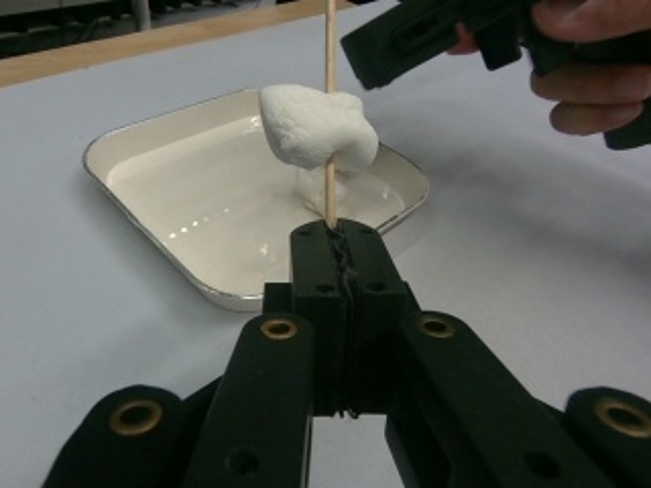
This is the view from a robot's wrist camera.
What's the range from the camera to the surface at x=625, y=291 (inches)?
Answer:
9.4 inches
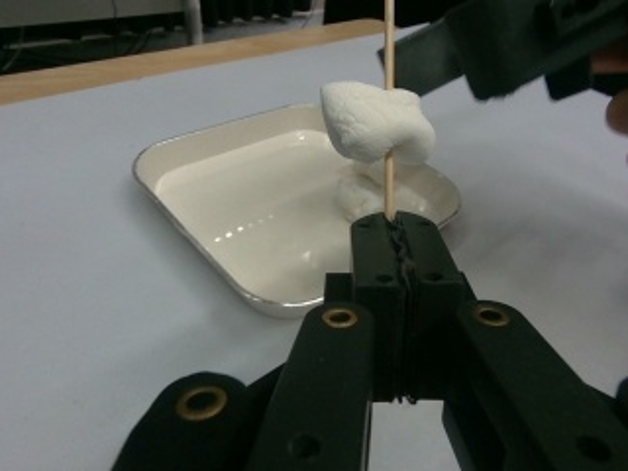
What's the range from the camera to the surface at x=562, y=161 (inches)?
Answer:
12.9 inches
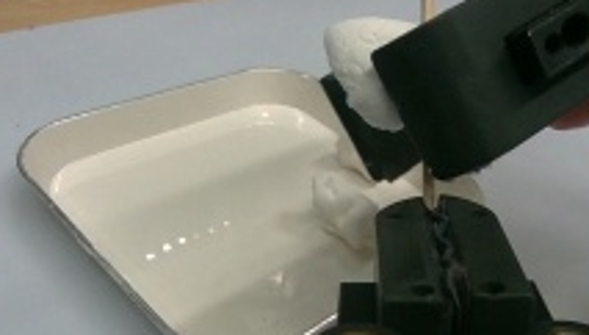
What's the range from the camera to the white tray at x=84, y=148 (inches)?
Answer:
10.8 inches
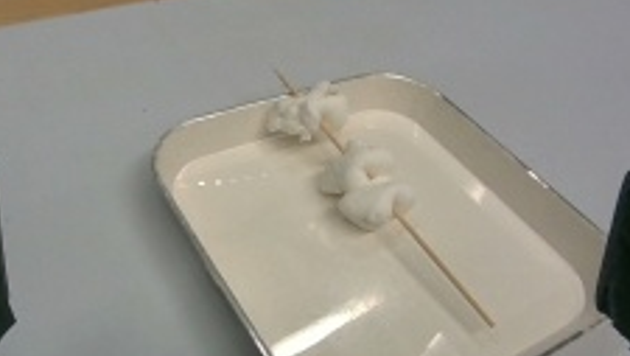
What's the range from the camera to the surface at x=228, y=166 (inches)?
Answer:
10.4 inches
